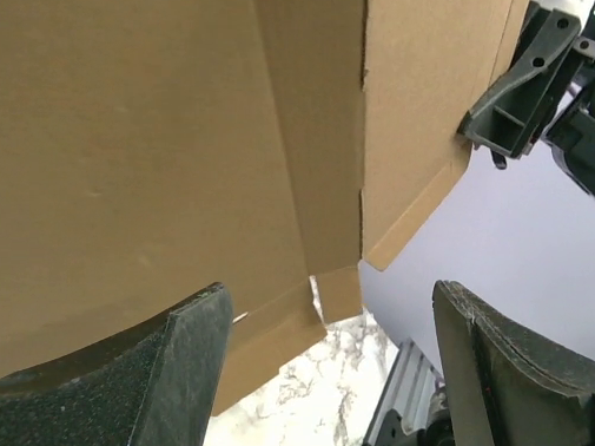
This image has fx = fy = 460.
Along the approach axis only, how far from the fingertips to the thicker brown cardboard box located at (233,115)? 47 mm
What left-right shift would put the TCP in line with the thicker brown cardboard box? 32 mm to the left
